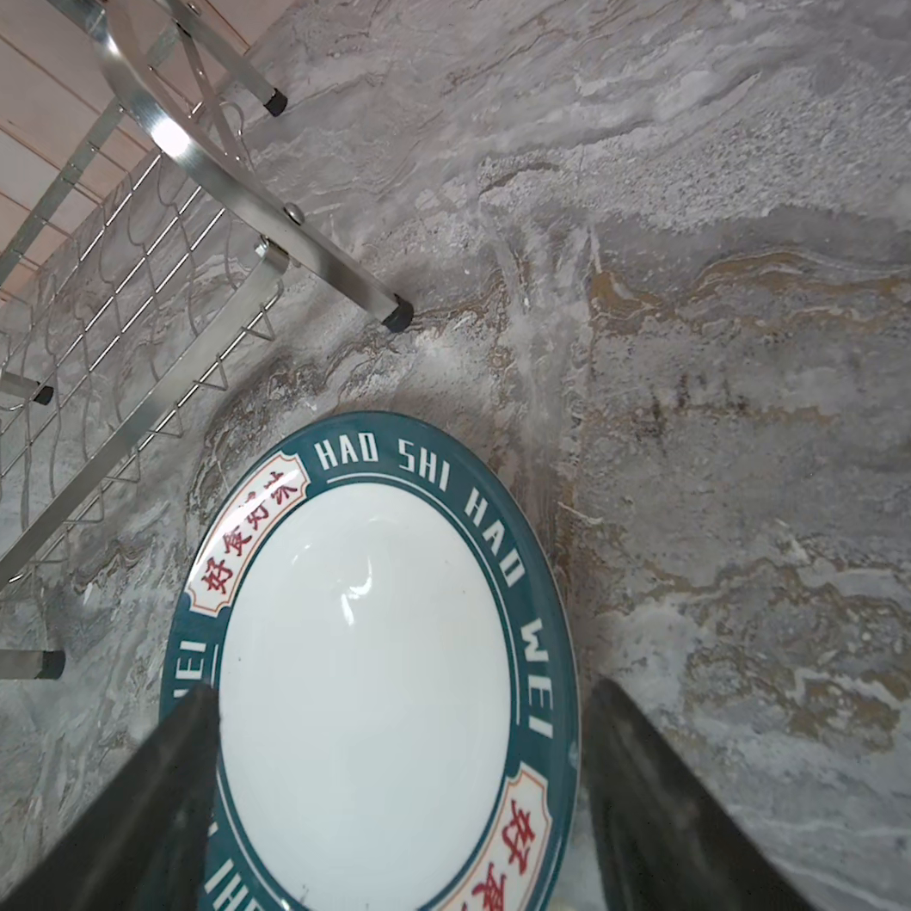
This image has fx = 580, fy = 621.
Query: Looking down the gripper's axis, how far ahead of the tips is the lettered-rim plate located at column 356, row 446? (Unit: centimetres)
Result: 15.8 centimetres
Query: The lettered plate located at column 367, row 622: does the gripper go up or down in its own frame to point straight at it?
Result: down
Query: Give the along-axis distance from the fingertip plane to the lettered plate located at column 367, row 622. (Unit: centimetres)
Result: 11.5 centimetres
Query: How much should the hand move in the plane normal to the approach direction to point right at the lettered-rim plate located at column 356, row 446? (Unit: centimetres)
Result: 1.7 centimetres left, 5.2 centimetres down
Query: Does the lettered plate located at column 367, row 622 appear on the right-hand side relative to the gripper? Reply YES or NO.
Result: NO
